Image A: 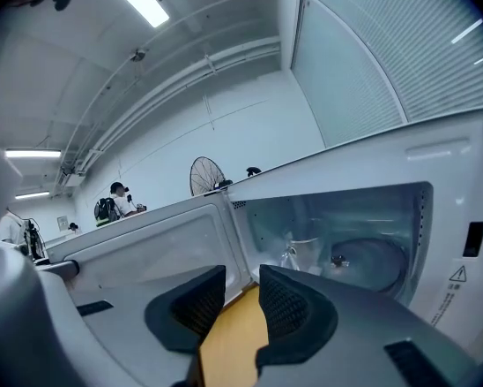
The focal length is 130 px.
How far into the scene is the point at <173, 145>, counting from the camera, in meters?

2.11

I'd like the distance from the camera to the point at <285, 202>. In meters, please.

0.39

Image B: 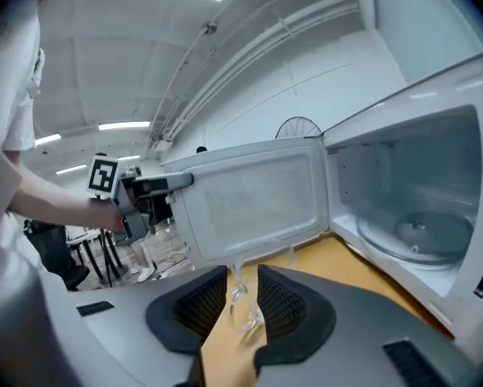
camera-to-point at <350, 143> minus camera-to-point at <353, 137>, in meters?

0.06

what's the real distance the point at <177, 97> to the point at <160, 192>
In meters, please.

3.79

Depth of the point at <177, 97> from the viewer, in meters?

2.77

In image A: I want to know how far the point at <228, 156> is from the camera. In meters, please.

1.92

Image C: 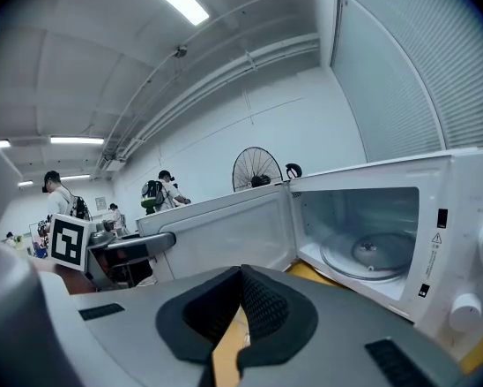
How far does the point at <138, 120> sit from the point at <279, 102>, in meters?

3.22

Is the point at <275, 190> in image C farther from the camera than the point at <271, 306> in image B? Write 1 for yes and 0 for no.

1

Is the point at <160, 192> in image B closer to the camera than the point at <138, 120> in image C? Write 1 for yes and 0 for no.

1

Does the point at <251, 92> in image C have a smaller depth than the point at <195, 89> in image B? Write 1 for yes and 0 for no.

1

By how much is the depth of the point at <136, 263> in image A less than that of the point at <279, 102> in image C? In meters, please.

1.61

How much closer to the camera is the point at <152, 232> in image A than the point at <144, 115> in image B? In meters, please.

2.71

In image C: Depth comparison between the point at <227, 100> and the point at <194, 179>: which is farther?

point at <194, 179>

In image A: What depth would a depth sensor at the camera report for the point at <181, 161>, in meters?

2.10

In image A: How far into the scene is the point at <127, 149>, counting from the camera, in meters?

2.35

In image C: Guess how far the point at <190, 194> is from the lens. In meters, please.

2.69

